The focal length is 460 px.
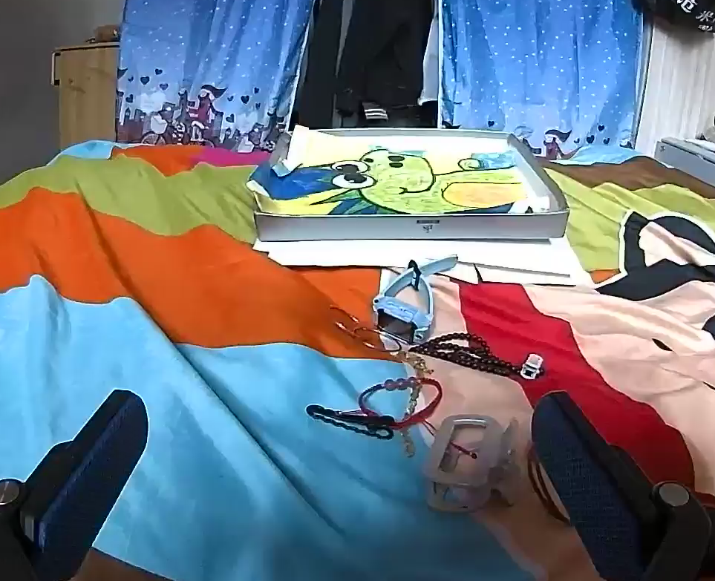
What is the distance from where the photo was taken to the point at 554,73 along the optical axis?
1.139 metres

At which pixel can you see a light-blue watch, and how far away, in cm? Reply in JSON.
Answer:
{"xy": [404, 302], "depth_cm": 39.8}

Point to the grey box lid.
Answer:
[411,202]

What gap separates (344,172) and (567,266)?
31.7cm

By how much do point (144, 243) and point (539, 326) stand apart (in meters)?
0.419

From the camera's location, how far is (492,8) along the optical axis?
108.8 centimetres

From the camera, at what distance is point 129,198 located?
0.518 m

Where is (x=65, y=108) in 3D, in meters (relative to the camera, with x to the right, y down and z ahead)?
(-1.124, -0.691, 1.393)

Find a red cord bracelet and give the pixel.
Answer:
[400, 402]

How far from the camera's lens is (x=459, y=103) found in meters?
1.191

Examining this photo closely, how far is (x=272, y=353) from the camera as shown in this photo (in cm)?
31.7

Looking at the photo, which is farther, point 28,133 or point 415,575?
point 28,133

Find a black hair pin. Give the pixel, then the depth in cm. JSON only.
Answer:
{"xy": [352, 421], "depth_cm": 28.7}

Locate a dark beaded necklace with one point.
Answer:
(471, 350)

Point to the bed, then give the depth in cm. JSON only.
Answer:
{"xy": [36, 358], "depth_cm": 23.9}

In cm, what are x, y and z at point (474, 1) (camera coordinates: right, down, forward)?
(34.5, -81.3, 107.4)

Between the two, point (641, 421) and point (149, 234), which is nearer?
point (641, 421)

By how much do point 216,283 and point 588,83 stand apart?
1.234 m

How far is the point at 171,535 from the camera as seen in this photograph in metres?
0.180

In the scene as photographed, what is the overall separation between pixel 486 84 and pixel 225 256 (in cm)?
105.9

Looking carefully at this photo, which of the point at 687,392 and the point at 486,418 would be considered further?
the point at 687,392

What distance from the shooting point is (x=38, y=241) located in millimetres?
370

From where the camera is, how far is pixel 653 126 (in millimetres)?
1214
